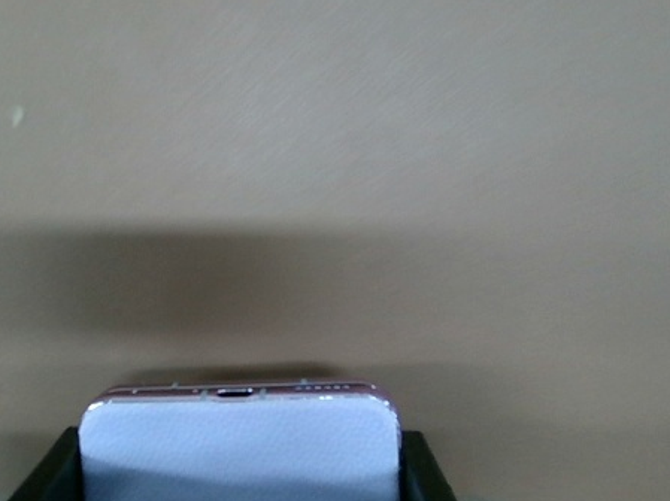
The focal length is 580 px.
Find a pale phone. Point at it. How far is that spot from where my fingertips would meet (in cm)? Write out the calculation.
Where the fingertips would meet: pixel (244, 448), depth ≈ 16.4 cm
Pale phone: pixel (235, 480), depth ≈ 13.0 cm
Forward = object depth - fingertip depth = 13.0 - 16.4 = -3.4 cm
Right of the fingertips ≈ 0.0 cm
Down from the fingertips ≈ -0.6 cm
Total distance = √(forward² + right² + down²) = √((-3.4)² + 0.0² + (-0.6)²) = 3.5 cm
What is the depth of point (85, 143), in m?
0.160
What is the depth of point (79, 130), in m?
0.160
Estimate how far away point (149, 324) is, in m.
0.166
